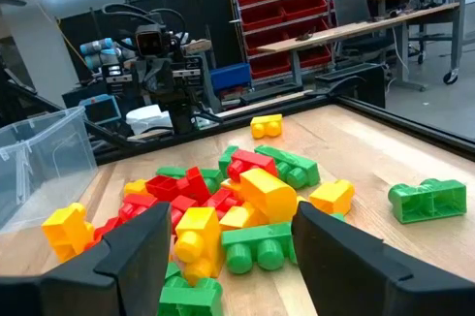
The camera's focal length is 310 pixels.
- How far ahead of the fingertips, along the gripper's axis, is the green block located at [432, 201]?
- 7.5 in
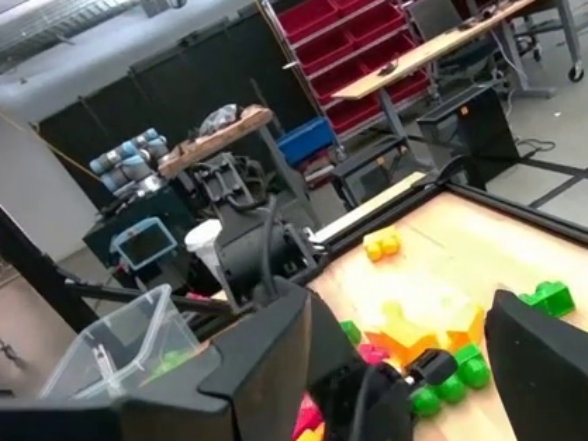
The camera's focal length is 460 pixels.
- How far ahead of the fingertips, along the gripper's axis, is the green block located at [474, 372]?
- 12.2 in
